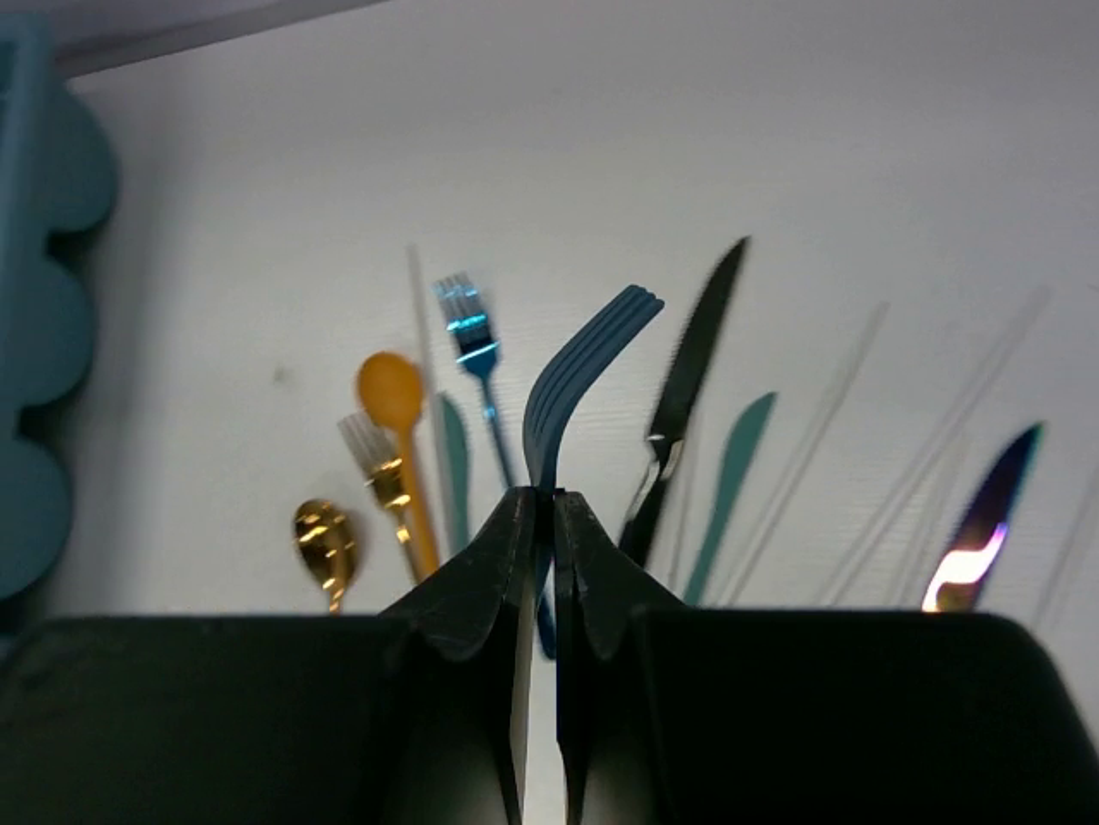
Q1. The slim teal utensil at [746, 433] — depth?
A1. Around 33.7 cm.

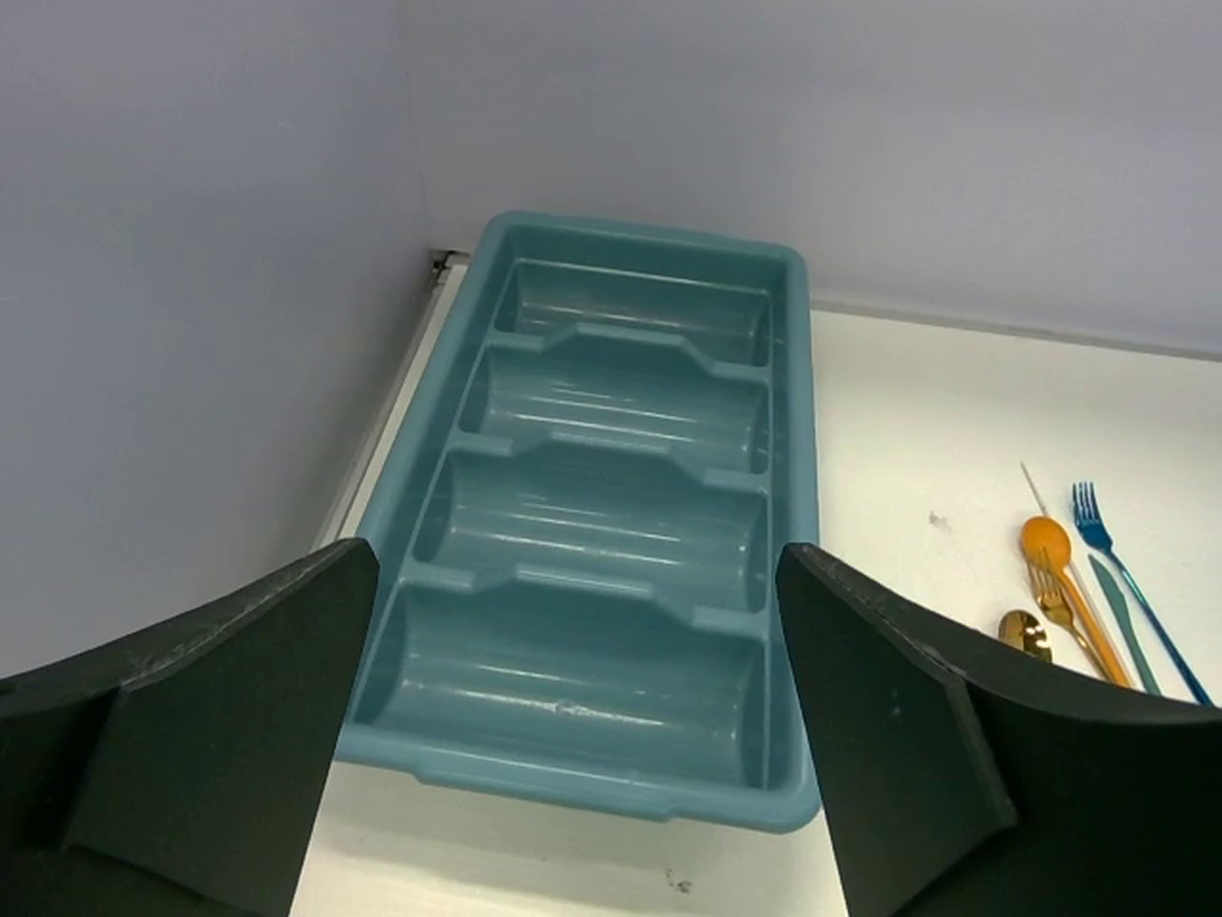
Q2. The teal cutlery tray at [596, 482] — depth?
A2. Around 57.5 cm.

